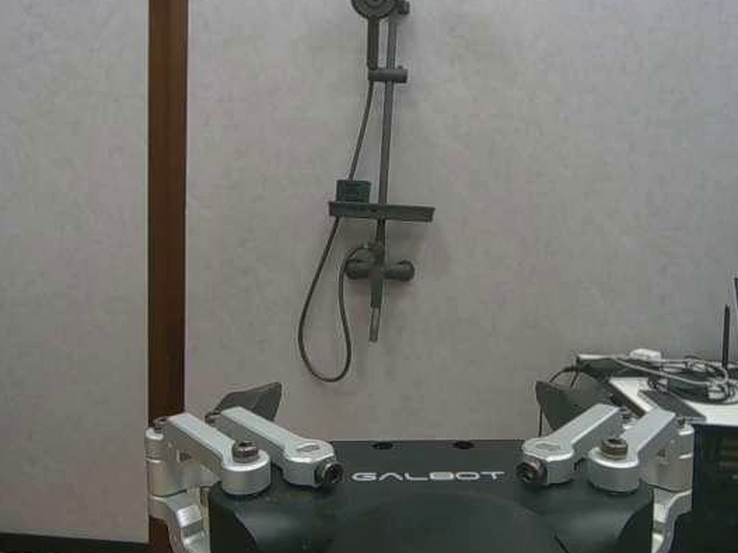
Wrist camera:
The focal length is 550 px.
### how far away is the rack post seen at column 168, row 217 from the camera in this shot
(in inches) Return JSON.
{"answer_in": 30.7}

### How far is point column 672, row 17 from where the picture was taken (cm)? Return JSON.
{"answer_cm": 147.1}

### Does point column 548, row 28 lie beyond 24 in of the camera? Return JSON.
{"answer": true}

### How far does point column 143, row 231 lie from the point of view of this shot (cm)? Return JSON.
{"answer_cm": 155.9}

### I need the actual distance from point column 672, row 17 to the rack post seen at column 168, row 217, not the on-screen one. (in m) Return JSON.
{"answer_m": 1.455}

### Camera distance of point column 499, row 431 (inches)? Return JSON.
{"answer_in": 64.4}

